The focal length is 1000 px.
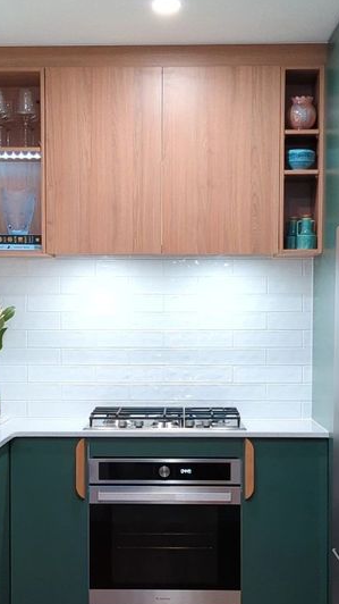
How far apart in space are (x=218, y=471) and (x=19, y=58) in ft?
6.36

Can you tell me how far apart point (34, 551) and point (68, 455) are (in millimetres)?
410

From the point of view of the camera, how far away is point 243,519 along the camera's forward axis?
3933 mm

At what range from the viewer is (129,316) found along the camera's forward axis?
4.61 m

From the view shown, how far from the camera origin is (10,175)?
4.54 meters

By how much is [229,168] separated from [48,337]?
1.14 metres

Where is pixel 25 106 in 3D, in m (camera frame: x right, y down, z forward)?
(-0.63, -0.84, 4.37)

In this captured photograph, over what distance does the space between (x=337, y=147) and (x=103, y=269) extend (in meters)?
1.23

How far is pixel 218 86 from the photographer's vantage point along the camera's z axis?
4.29 meters

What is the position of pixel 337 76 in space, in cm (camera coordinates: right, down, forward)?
(65, -87, 400)

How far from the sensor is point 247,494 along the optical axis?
3.92 meters

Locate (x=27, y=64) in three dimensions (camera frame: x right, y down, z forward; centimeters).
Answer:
(-61, -101, 431)

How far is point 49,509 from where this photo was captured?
3943mm

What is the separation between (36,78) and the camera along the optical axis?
14.5 feet

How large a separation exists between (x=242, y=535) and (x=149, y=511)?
0.38m

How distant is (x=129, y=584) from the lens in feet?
12.9

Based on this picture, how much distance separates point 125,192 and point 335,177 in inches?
34.7

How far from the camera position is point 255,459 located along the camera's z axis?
12.9 ft
